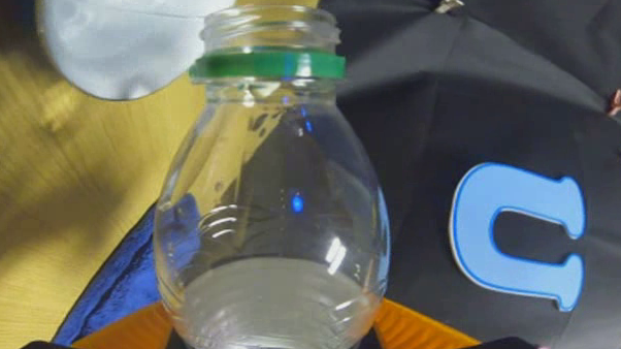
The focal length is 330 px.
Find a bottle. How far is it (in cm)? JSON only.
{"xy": [272, 222], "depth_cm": 7.4}
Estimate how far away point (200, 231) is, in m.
0.077
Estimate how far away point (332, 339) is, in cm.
8.2
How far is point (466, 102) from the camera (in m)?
0.494
